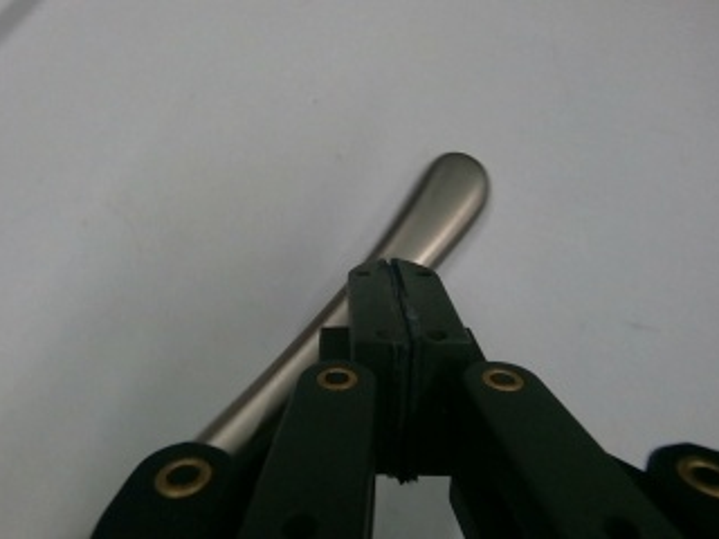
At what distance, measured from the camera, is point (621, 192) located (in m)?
0.136

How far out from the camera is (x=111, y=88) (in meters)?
0.145

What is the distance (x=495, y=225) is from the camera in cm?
13.0

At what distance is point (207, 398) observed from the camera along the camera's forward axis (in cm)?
10.7

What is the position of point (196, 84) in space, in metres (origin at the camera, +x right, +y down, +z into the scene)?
(-0.050, -0.057, 0.148)

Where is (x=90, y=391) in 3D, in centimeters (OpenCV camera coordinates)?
(-6.0, 2.7, 10.7)

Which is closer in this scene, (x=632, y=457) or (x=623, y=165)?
(x=632, y=457)

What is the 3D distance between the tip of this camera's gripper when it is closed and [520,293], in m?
0.034

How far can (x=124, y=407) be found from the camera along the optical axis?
0.346 ft

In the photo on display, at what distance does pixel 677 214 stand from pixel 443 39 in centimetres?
8.8

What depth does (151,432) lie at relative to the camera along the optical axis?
0.339 feet

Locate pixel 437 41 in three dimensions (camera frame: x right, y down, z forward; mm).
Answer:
(25, -74, 159)

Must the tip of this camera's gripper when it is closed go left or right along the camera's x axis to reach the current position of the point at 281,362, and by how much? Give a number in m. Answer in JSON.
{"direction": "left", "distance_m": 0.024}

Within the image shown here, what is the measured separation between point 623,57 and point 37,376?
0.191 m

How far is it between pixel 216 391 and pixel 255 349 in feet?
0.041

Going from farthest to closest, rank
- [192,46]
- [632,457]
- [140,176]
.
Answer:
1. [192,46]
2. [140,176]
3. [632,457]

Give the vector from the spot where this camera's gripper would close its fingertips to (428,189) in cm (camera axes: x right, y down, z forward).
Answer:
(1.2, -2.9, 1.8)

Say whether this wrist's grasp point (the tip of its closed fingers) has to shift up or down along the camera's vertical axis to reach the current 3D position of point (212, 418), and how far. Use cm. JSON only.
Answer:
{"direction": "down", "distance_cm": 2.5}

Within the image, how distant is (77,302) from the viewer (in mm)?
116

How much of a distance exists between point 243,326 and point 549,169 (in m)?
0.094

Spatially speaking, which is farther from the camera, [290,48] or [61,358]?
[290,48]

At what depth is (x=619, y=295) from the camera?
0.122 metres

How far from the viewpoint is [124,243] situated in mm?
123

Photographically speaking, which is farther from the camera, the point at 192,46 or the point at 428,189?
the point at 192,46

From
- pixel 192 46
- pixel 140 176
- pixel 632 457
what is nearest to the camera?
pixel 632 457

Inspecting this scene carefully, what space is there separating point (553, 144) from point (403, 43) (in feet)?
0.191

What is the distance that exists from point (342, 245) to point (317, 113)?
0.045m
